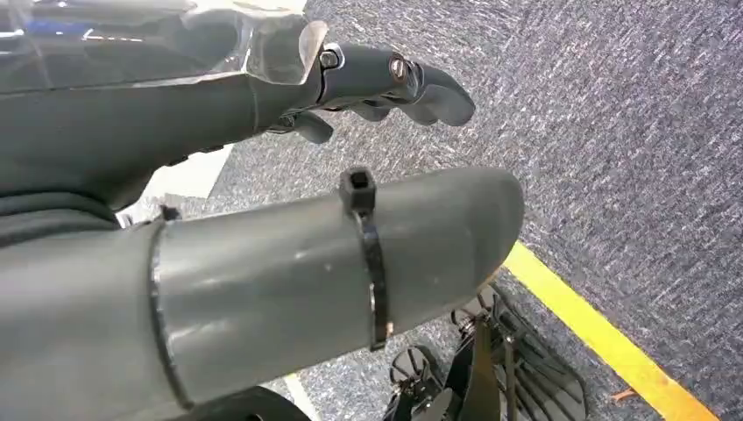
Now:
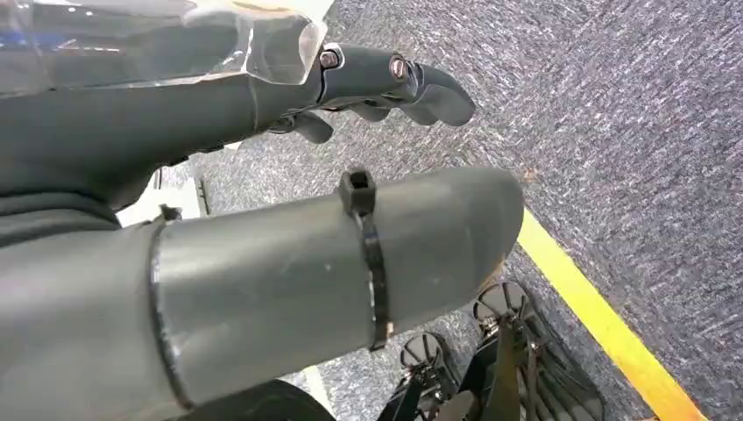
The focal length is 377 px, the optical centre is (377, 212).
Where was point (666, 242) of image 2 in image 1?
[610, 223]
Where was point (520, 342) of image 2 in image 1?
[497, 339]
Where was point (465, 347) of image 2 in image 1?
[449, 355]
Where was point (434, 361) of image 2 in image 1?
[422, 374]
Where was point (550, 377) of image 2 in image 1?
[531, 368]
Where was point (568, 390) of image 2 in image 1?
[550, 379]
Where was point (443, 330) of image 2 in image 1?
[427, 341]
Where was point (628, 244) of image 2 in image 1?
[579, 230]
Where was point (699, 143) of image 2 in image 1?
[621, 130]
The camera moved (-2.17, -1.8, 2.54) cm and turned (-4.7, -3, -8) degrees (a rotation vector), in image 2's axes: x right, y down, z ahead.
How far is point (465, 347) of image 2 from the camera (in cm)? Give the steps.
Match in image 1: (449, 355)
Lens distortion: small
Corrected for the turn = (449, 355) rotated by (4.7, 3, 8) degrees = (449, 332)
Parallax in x = 449 − 465 = -16 px
Pixels from centre = 449 − 377 = 72 px
Depth = (focal length × move right − pixels from centre × move ahead) ÷ parallax = (377 × (-2.17) − 72 × 2.54) ÷ (-16) = (-818.09 − 182.88) ÷ (-16) = -1000.97 ÷ (-16) = 62.6 cm
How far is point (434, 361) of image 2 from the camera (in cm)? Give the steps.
Match in image 1: (422, 374)
Lens distortion: small
Corrected for the turn = (422, 374) rotated by (4.7, 3, 8) degrees = (420, 345)
Parallax in y = 345 − 361 = -16 px
Pixels from centre = 345 − 212 = 133 px
Depth = (focal length × move down − pixels from centre × move ahead) ÷ parallax = (377 × (-1.8) − 133 × 2.54) ÷ (-16) = (-678.6 − 337.82) ÷ (-16) = -1016.42 ÷ (-16) = 63.5 cm
